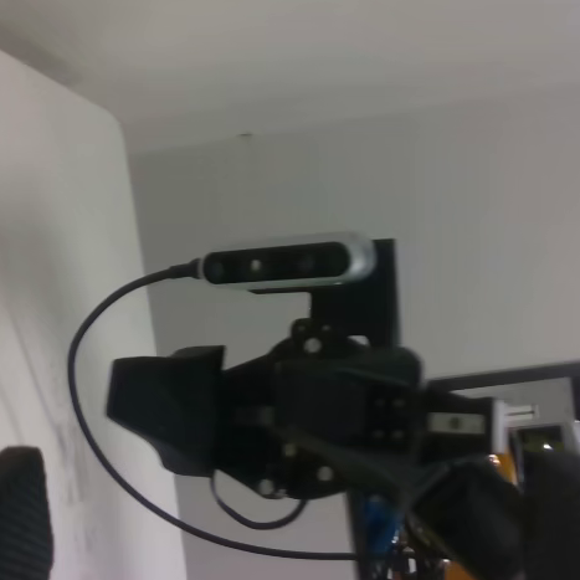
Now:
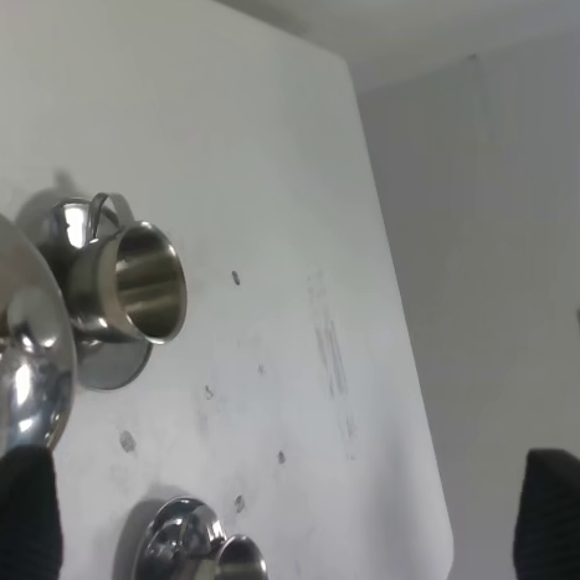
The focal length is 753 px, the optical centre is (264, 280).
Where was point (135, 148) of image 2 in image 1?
out of view
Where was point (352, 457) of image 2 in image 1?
[87, 577]
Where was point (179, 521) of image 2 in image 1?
out of view
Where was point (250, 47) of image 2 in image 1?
[2, 90]
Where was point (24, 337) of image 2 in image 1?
out of view
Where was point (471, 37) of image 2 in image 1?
[246, 117]
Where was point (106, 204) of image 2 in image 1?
out of view
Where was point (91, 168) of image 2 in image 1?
out of view
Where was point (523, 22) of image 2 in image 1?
[296, 111]
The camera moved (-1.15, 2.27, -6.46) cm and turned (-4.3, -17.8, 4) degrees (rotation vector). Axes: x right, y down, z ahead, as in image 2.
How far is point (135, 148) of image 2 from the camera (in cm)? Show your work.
In image 1: out of view, so can't triangulate
Estimated depth ≈ 42.5 cm
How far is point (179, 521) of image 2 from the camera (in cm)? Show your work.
In image 1: out of view, so can't triangulate
Estimated depth ≈ 37.9 cm
